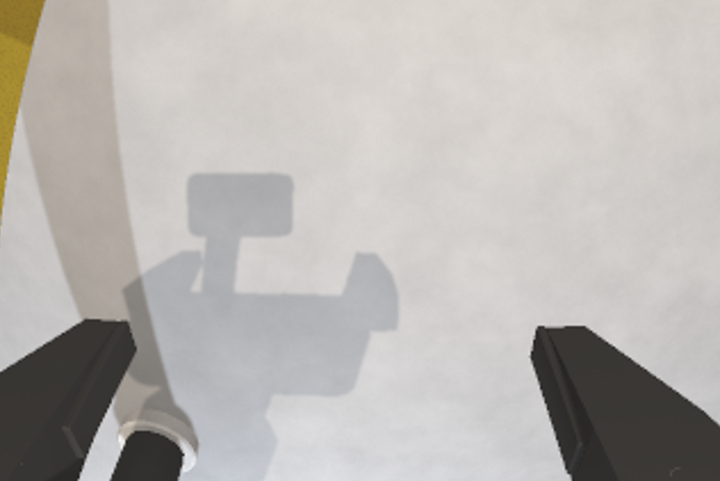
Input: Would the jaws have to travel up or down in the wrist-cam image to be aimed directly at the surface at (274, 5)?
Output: Up, as the camera sees it.
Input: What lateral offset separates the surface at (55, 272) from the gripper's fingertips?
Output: 283mm to the left to line up with the surface at (55, 272).
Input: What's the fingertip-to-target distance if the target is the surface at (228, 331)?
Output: Approximately 383mm.
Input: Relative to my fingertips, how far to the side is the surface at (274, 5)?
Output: 59mm to the left to line up with the surface at (274, 5).
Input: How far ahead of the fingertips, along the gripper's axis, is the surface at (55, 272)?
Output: I'd say 279mm.
